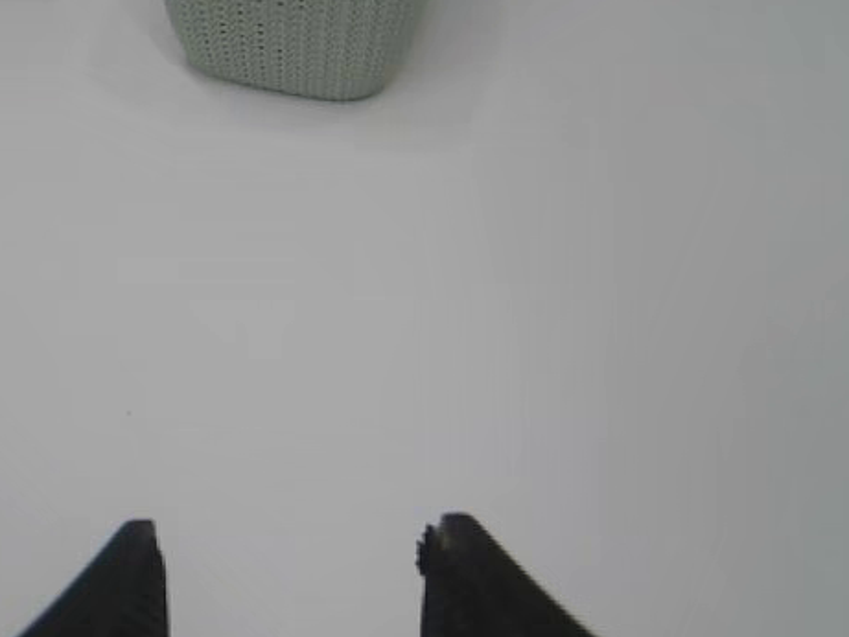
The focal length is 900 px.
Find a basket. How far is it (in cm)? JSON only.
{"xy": [297, 30], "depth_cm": 46.4}
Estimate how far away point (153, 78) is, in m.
0.52
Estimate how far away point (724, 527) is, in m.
0.37
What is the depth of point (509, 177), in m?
0.48
